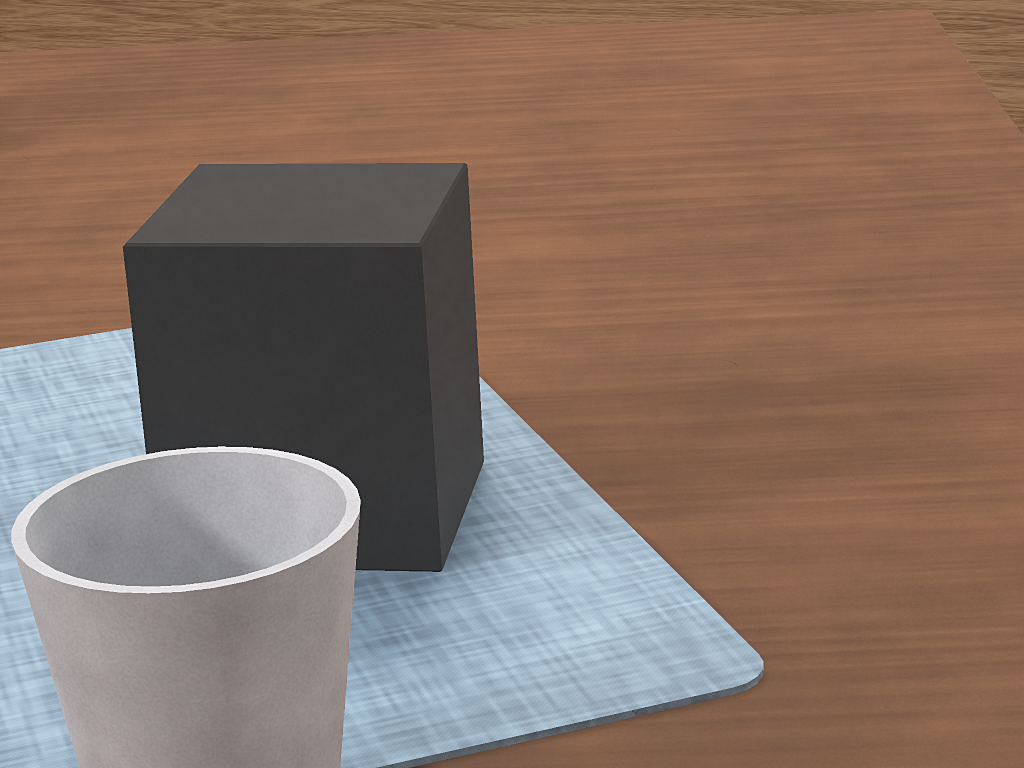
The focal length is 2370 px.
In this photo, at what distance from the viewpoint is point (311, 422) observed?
649mm

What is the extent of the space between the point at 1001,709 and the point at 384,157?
1.788 ft

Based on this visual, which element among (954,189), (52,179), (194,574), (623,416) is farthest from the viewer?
(52,179)

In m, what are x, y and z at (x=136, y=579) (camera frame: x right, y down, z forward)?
(-0.086, 0.045, 0.544)

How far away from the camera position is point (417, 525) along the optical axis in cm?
65.6

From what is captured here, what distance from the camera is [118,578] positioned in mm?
541

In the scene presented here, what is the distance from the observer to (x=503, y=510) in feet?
2.288

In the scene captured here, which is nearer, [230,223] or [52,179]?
[230,223]

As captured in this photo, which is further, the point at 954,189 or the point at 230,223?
the point at 954,189

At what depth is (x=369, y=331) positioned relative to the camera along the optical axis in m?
0.636

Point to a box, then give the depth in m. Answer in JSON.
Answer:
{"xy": [321, 334], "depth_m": 0.639}

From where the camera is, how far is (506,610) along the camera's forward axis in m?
0.637

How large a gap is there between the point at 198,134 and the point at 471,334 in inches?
17.44

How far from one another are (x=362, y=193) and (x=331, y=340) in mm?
53

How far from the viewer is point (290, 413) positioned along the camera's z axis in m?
0.649

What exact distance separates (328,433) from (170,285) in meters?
0.059

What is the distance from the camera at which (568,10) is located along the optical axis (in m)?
3.448

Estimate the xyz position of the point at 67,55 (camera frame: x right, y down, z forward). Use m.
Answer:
(-0.240, -0.177, 1.278)
